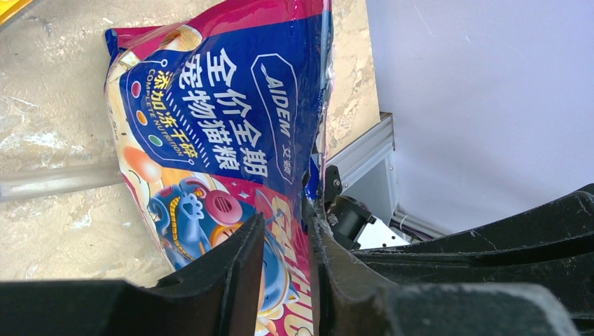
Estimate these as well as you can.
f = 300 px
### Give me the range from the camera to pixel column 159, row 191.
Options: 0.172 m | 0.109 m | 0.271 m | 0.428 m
0.271 m

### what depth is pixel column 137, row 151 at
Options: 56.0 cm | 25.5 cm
25.5 cm

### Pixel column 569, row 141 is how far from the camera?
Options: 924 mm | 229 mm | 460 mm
460 mm

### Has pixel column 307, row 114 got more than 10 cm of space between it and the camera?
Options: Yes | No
Yes

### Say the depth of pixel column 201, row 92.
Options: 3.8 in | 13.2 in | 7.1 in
7.1 in

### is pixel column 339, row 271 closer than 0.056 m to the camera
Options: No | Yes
No

